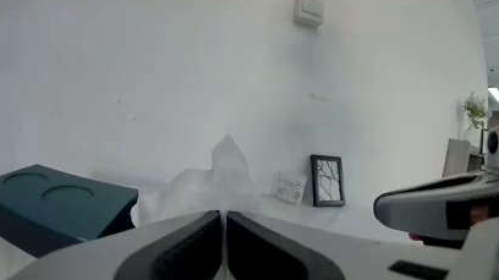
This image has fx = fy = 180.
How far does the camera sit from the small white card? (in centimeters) I'd estimate 47.7 centimeters.
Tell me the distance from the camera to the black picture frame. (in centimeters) Depth: 52.1 centimeters.
